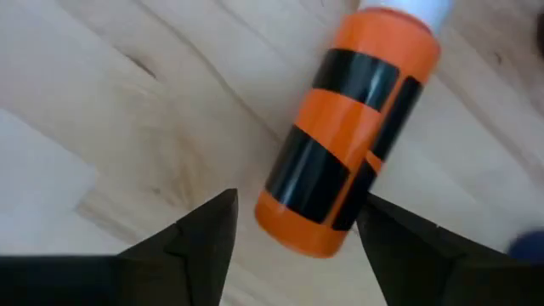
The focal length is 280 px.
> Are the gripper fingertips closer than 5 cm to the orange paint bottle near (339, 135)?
Yes
